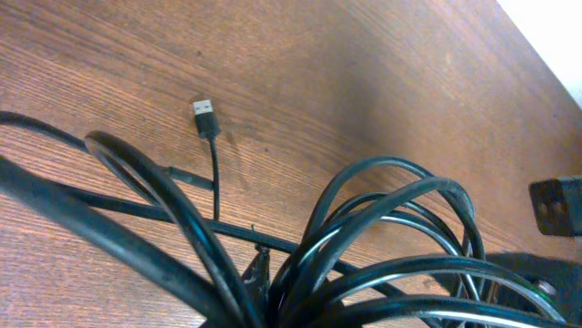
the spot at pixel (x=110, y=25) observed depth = 0.19 metres
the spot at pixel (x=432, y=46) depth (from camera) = 0.39 metres
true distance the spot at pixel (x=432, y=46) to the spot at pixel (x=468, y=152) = 0.16 metres
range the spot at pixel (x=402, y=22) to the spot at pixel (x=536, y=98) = 0.41 metres
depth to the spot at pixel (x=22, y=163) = 0.16 metres
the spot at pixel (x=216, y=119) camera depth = 0.22 metres
